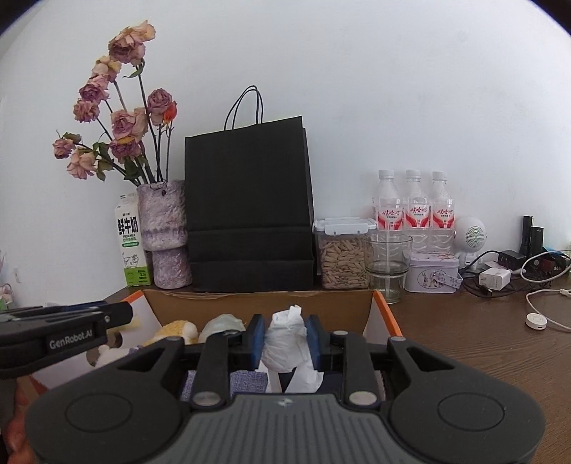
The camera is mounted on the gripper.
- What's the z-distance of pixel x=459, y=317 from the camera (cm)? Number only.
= 34.1
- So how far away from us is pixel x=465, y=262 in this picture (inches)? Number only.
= 19.5
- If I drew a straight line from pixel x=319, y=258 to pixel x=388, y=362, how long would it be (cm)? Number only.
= 43.3
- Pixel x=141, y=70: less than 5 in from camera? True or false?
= false
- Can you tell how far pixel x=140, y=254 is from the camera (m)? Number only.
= 0.587
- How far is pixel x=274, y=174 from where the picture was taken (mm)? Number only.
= 467
